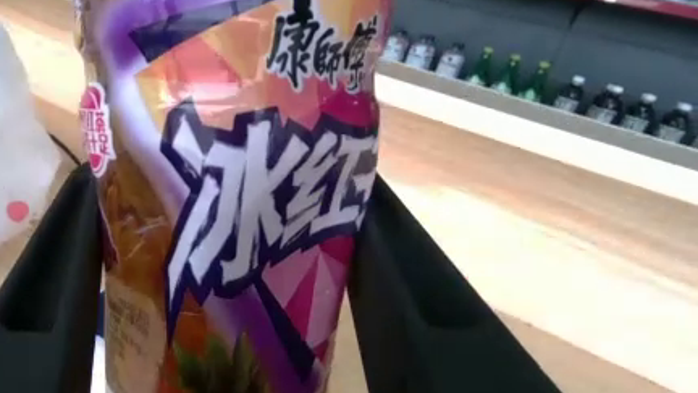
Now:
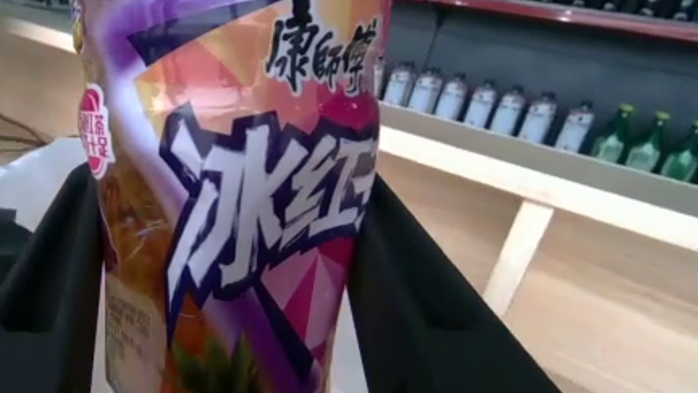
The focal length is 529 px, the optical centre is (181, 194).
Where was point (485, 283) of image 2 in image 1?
hidden
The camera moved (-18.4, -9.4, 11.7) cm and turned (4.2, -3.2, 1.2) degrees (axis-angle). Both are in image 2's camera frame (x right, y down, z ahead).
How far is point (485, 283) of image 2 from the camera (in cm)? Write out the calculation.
In image 1: hidden, so can't triangulate
Depth by eye: about 37.8 cm
